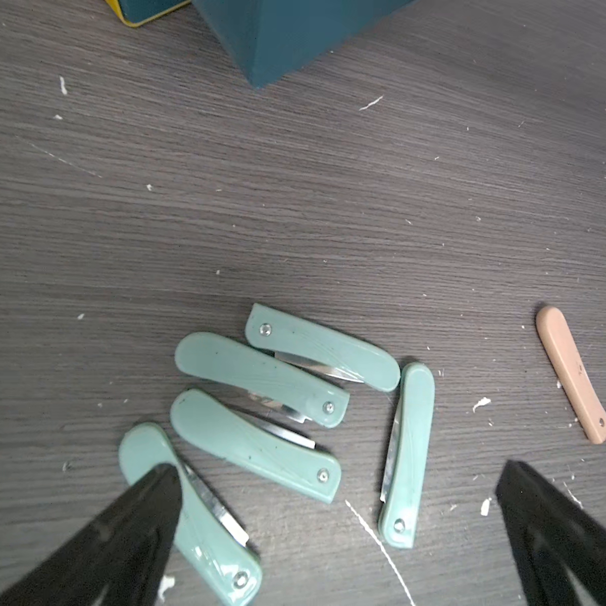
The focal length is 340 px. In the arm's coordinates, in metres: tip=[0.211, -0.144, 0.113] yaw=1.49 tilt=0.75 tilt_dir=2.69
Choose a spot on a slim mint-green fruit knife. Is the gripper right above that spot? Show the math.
Slim mint-green fruit knife: pixel (225, 432)
Where the gripper would land: (276, 431)
Gap right in the image ≈ -0.026 m
Gap up in the image ≈ 0.001 m
Image right, in the arm's axes = (cos(yaw), sin(yaw)) = (cos(1.49), sin(1.49)) = (0.081, 0.997)
Image up, in the arm's axes = (-sin(yaw), cos(yaw)) = (-0.997, 0.081)
Move = gap right · image right + gap up · image up = -0.026 · (0.081, 0.997) + 0.001 · (-0.997, 0.081) = (-0.003, -0.026) m
Goal = tip + move = (0.211, -0.144) + (-0.003, -0.026) = (0.208, -0.170) m
Distance to move = √((-0.003)² + (-0.026)²) = 0.026 m
Lined up (within 0.02 m)? 0.026 ≥ 0.02, so no
